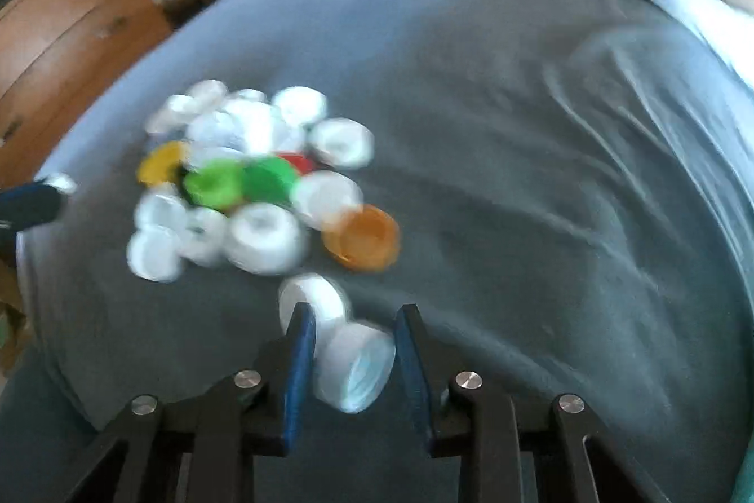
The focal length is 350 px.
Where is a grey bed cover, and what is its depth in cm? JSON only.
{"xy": [593, 194], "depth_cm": 15.8}
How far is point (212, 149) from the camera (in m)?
0.210
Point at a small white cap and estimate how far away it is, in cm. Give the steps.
Position in the image: (342, 143)
Edges: (310, 143), (373, 143)
Span in pixels = 373 - 310 = 63 px
Real span: about 3.7 cm
Depth = focal length * real span / span in pixels = 350 * 3.7 / 63 = 20.6 cm
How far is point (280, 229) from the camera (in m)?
0.160
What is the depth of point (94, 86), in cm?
77.5
